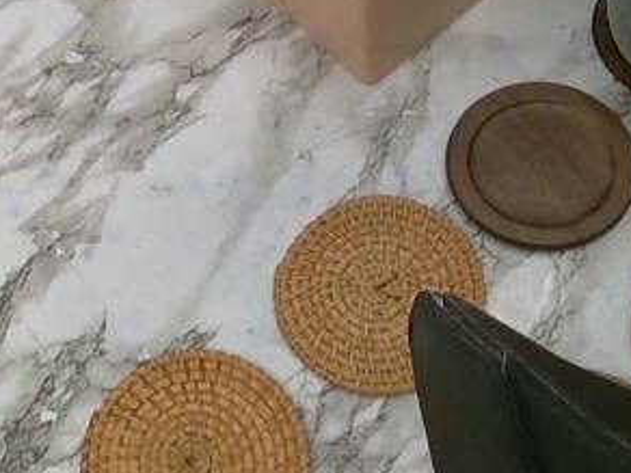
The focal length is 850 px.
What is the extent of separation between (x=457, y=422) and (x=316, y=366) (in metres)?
0.276

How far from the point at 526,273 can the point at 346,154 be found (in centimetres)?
10.6

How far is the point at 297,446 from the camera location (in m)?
0.390

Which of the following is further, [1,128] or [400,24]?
[1,128]

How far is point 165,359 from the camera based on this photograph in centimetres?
40.7

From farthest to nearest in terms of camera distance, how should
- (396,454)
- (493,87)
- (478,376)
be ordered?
(493,87), (396,454), (478,376)

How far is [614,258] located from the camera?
0.416m

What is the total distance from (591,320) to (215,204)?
7.44 inches

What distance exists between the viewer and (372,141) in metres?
0.445

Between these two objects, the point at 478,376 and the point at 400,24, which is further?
the point at 400,24

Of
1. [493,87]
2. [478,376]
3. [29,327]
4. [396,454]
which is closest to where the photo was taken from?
[478,376]

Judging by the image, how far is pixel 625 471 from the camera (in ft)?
0.261

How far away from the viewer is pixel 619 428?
0.090m

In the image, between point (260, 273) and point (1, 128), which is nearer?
point (260, 273)

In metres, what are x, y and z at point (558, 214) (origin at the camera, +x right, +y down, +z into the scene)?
(0.114, -0.011, 0.418)

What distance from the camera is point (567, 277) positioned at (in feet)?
1.359

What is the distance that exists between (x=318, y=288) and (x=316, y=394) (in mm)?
50

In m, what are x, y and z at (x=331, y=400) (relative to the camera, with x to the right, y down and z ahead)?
(0.007, 0.076, 0.401)

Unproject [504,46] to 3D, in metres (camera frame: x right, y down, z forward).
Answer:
(0.099, -0.101, 0.459)

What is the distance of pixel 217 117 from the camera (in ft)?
1.498

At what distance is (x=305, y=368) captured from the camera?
1.335 ft

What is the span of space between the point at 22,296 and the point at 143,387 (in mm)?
84

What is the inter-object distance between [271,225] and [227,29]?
4.84 inches
